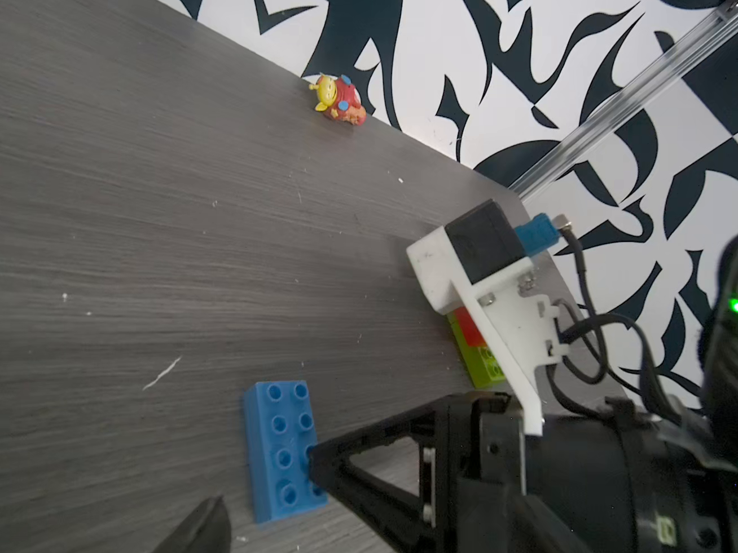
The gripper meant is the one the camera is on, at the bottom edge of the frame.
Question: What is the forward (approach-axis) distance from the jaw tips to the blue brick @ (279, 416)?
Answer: 9.3 cm

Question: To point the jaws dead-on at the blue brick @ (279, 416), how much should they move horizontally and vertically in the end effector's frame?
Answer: 4.4 cm to the left, 5.2 cm down

